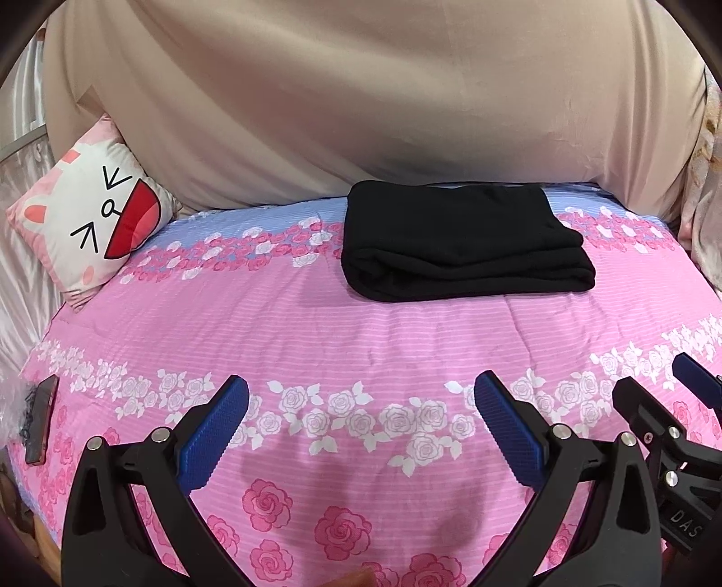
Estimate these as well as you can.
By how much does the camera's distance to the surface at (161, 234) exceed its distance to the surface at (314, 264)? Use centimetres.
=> Approximately 18.6 cm.
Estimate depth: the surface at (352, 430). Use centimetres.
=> Approximately 18.2 cm.
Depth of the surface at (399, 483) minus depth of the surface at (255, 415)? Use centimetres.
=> Approximately -4.9 cm.
